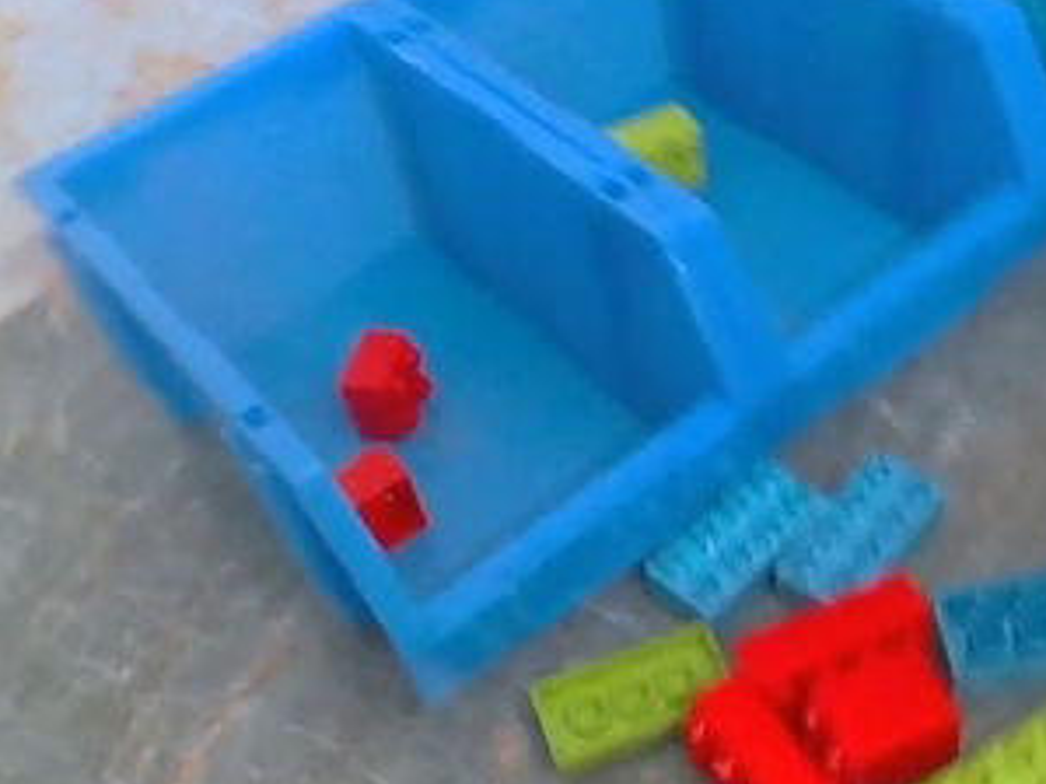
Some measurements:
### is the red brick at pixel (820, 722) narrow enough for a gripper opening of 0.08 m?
Yep.

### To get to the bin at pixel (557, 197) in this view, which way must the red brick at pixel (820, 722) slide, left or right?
left

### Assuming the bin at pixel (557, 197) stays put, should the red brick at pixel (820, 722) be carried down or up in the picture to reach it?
up

